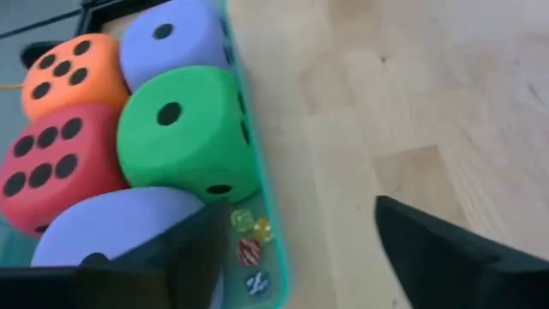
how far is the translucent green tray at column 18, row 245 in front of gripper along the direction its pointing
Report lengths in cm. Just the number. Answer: 9.5
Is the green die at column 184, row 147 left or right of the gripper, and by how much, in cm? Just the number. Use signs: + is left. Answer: 5.9
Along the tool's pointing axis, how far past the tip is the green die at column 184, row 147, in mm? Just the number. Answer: 41
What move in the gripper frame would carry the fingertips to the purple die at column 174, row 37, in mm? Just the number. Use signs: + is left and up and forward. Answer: [78, 67, 101]
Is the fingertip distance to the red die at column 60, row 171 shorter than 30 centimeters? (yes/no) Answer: Yes
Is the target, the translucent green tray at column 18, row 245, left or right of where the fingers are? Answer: left
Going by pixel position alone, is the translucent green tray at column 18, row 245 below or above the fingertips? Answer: Below
